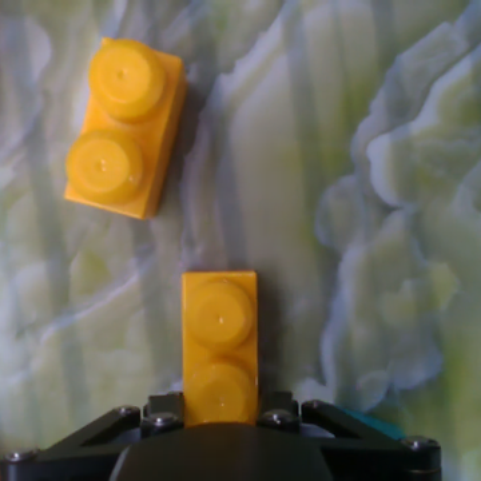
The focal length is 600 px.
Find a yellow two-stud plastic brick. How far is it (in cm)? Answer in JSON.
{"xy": [118, 155], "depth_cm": 20.6}
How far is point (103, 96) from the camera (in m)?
0.21
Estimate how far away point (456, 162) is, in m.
0.27
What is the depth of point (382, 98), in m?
0.27
